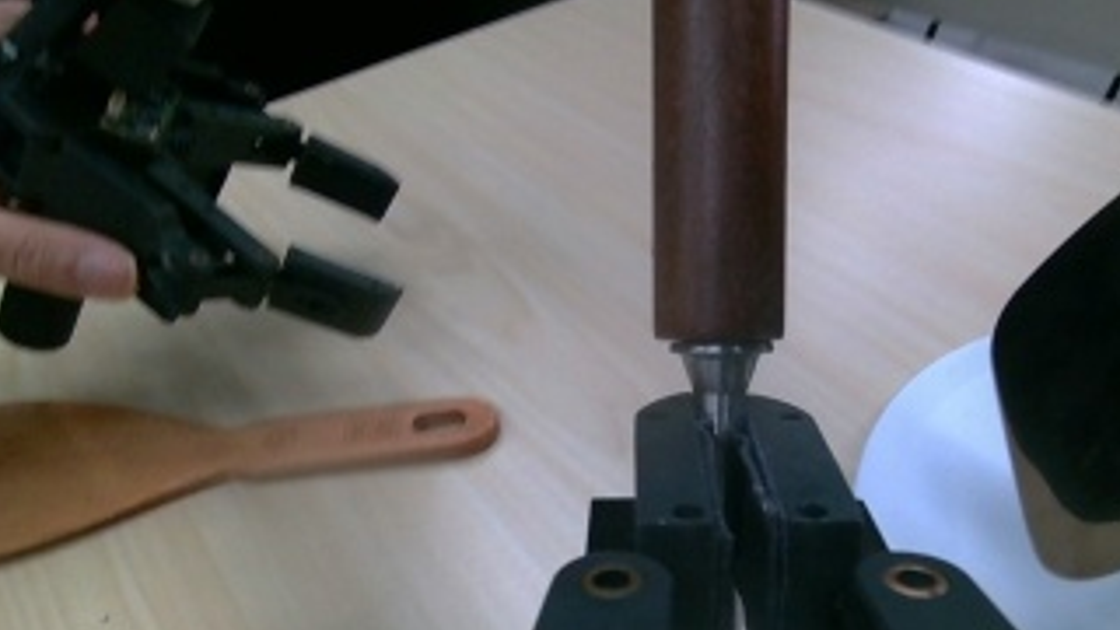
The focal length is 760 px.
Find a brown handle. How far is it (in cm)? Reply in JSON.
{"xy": [432, 428], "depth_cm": 28.3}
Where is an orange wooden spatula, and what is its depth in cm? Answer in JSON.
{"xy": [29, 470], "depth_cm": 27.1}
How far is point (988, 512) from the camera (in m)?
0.240
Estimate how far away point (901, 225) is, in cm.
36.0
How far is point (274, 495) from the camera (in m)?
0.266
